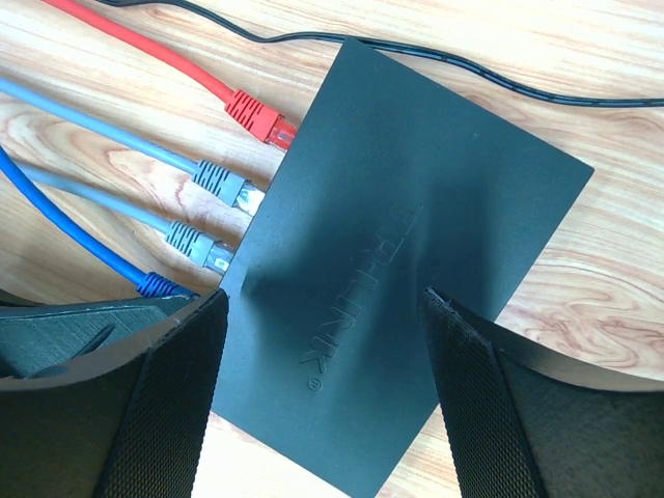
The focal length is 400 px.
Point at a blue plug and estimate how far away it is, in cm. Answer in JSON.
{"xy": [161, 283], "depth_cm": 17.9}
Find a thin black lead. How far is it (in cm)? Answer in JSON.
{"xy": [467, 67], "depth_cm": 16.0}
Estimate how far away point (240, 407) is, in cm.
16.5
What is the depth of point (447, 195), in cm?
14.3
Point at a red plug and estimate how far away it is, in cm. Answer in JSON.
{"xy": [259, 114], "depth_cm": 16.0}
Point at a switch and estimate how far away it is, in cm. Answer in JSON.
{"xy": [415, 208], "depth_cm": 14.5}
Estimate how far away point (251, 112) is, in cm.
16.1
